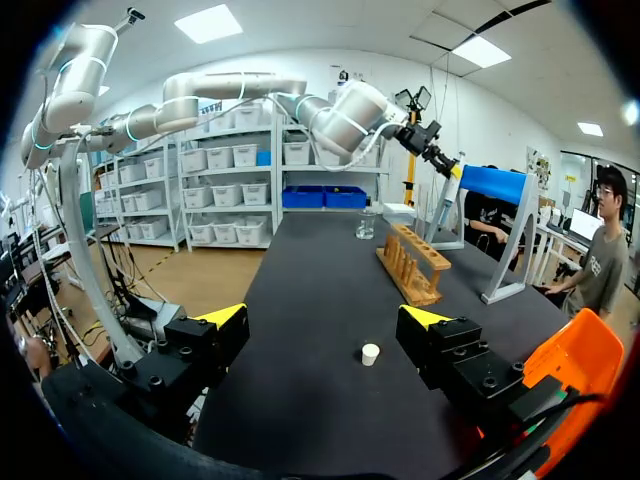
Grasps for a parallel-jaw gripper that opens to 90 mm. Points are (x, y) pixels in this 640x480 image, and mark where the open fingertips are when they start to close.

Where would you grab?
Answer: [[352, 356], [383, 361]]

